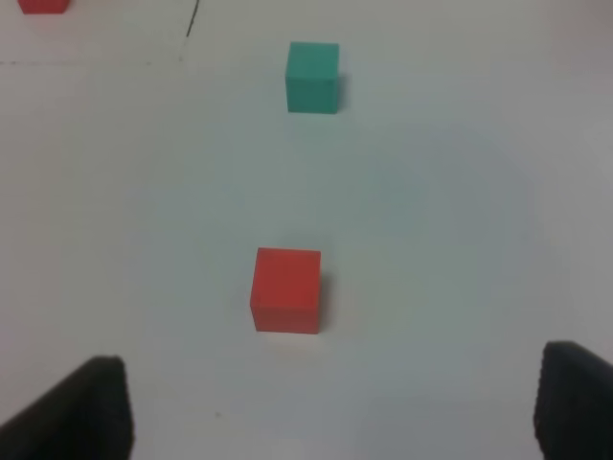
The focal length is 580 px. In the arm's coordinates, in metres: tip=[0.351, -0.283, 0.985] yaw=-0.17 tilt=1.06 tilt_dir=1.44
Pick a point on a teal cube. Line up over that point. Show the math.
Teal cube: at (313, 78)
Going straight down, the gripper lands: below the picture
Error right in the picture ≈ -0.001 m
Error up in the picture ≈ 0.325 m
Picture right, in the arm's axes = (cos(yaw), sin(yaw)) = (cos(-0.17), sin(-0.17)) = (0.986, -0.169)
Picture up, in the arm's axes = (-sin(yaw), cos(yaw)) = (0.169, 0.986)
Move = error right · picture right + error up · picture up = -0.001 · (0.986, -0.169) + 0.325 · (0.169, 0.986) = (0.054, 0.321) m
Target = tip + move = (0.351, -0.283) + (0.054, 0.321) = (0.405, 0.038) m
Length of the move = √(0.054² + 0.321²) = 0.326 m
Lined up already (within 0.02 m)? 0.326 ≥ 0.02, so no
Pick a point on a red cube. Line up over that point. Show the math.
Red cube: at (285, 290)
Going straight down, the gripper lands: below the picture
Error right in the picture ≈ -0.023 m
Error up in the picture ≈ 0.137 m
Picture right, in the arm's axes = (cos(yaw), sin(yaw)) = (cos(-0.17), sin(-0.17)) = (0.986, -0.169)
Picture up, in the arm's axes = (-sin(yaw), cos(yaw)) = (0.169, 0.986)
Move = error right · picture right + error up · picture up = -0.023 · (0.986, -0.169) + 0.137 · (0.169, 0.986) = (0.000, 0.139) m
Target = tip + move = (0.351, -0.283) + (0.000, 0.139) = (0.351, -0.144) m
Length of the move = √(0.000² + 0.139²) = 0.139 m
Lined up already (within 0.02 m)? 0.139 ≥ 0.02, so no
